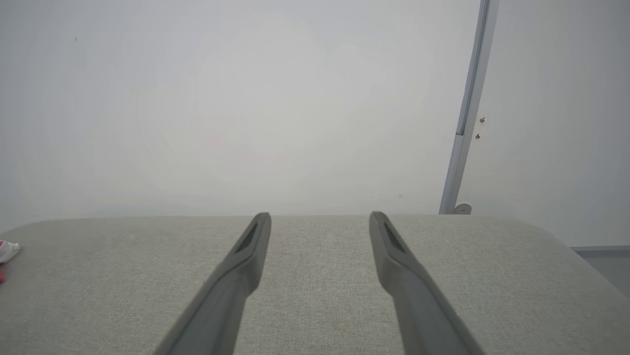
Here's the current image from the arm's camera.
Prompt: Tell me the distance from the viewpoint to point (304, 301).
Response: 26.8 centimetres.

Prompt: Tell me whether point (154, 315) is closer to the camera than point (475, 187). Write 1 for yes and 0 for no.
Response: 1

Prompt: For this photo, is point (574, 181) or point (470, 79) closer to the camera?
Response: Point (470, 79).

